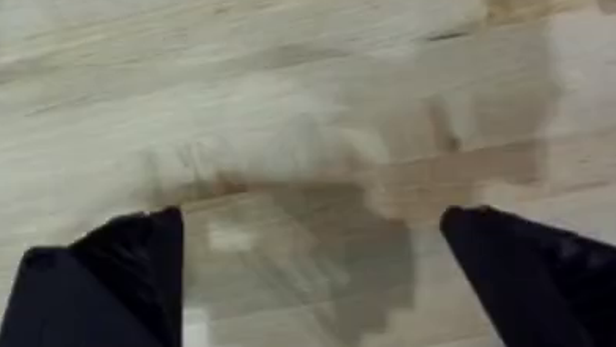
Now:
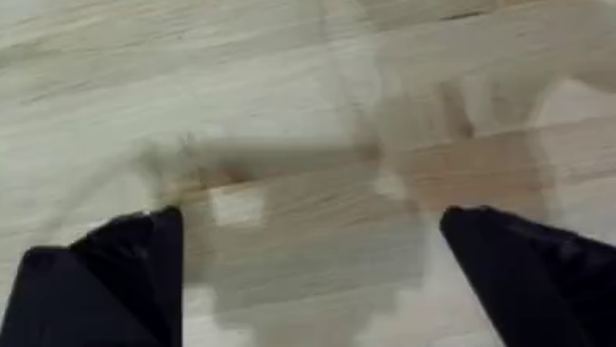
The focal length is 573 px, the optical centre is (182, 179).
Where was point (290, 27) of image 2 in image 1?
[284, 46]
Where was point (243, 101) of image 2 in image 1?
[239, 115]
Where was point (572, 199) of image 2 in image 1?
[552, 210]
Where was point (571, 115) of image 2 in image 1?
[550, 131]
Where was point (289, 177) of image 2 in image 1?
[283, 188]
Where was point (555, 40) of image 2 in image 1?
[534, 60]
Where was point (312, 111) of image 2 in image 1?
[306, 125]
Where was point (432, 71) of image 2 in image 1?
[419, 88]
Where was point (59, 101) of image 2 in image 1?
[62, 114]
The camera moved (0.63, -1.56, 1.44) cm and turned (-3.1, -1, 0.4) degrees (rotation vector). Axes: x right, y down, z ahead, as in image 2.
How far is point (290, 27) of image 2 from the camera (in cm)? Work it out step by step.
In image 1: (284, 46)
Lens distortion: small
With the camera's turn undone = (284, 46) rotated by (3.1, 1, -0.4) degrees = (295, 12)
Parallax in y = 12 − 27 = -15 px
Pixels from centre = 12 − 179 = -167 px
Depth = (focal length × move down − pixels from centre × move ahead) / parallax = (573 × (-1.56) − (-167) × 1.44) / (-15) = (-893.88 − (-240.48)) / (-15) = -653.4 / (-15) = 43.6 cm
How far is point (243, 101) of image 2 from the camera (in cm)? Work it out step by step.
In image 1: (239, 115)
Lens distortion: small
With the camera's turn undone = (239, 115) rotated by (3.1, 1, -0.4) degrees = (249, 83)
Parallax in y = 83 − 101 = -18 px
Pixels from centre = 83 − 179 = -96 px
Depth = (focal length × move down − pixels from centre × move ahead) / parallax = (573 × (-1.56) − (-96) × 1.44) / (-18) = (-893.88 − (-138.24)) / (-18) = -755.64 / (-18) = 42.0 cm
